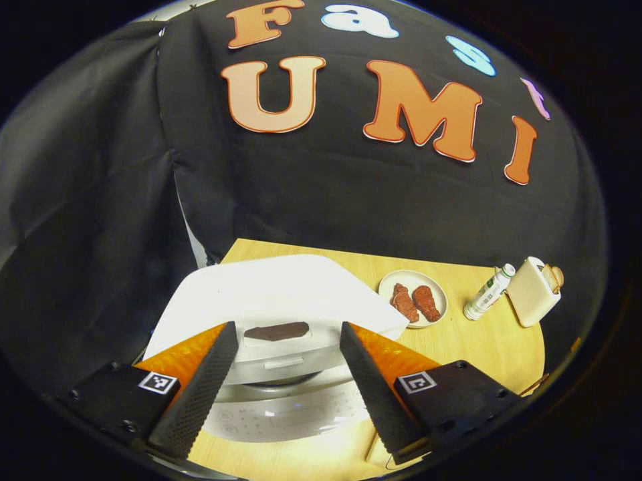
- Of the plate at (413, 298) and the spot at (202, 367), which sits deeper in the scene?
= plate at (413, 298)
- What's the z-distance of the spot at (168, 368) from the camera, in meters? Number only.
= 0.070
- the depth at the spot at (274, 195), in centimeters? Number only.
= 72.2
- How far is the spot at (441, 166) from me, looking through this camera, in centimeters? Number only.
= 54.8
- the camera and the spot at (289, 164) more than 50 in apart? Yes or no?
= No
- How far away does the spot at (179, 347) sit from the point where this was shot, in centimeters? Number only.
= 9.4
